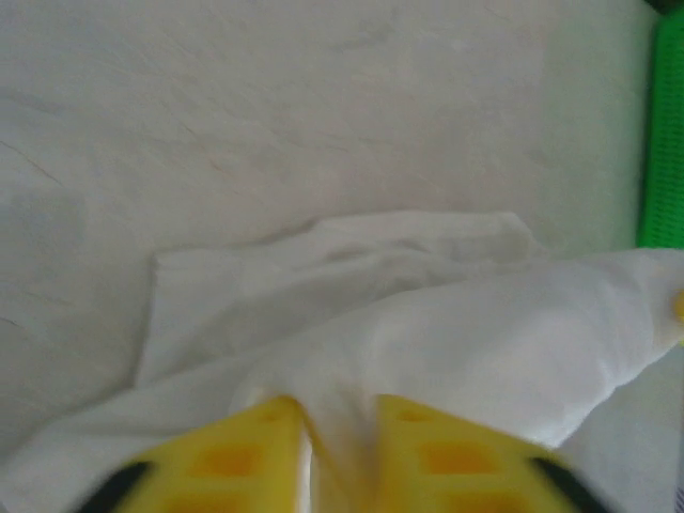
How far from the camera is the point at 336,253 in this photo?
22.9 centimetres

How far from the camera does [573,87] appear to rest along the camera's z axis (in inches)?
14.33

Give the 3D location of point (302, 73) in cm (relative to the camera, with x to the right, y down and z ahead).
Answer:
(-1.7, -9.3, 21.0)

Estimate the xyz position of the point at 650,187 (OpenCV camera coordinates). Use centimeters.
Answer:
(33.5, -7.5, 44.2)

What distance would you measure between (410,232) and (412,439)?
0.20 m

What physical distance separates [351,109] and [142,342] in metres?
0.16

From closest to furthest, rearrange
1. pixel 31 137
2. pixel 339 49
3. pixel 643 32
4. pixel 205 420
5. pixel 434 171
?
1. pixel 31 137
2. pixel 205 420
3. pixel 339 49
4. pixel 434 171
5. pixel 643 32

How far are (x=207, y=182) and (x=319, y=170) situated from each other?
60mm

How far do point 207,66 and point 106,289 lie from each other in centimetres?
10.4

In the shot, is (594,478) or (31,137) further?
(594,478)

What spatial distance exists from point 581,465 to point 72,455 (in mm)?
457

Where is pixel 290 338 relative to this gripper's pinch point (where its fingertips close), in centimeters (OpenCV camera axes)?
(-2.4, 0.6, 12.3)

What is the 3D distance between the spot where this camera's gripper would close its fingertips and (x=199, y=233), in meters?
0.12

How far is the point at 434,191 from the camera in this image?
0.888 ft

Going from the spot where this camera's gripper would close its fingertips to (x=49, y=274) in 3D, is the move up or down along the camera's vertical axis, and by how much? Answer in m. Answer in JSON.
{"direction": "up", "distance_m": 0.029}

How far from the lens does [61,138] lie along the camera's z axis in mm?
154

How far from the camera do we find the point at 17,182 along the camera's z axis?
0.484ft

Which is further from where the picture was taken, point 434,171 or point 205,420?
point 434,171

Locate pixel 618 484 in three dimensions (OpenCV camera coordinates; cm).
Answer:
(32.5, 26.1, 47.7)

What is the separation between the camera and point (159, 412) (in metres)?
0.18

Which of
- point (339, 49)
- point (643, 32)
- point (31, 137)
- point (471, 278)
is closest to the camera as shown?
point (31, 137)

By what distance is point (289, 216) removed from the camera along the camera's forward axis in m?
0.21

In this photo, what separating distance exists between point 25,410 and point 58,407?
0.033 ft

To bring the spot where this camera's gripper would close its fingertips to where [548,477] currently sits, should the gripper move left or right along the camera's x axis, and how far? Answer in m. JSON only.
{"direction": "right", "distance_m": 0.030}

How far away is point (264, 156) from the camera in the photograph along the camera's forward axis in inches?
7.94

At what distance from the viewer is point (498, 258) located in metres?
0.32

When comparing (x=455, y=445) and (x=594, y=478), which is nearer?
(x=455, y=445)
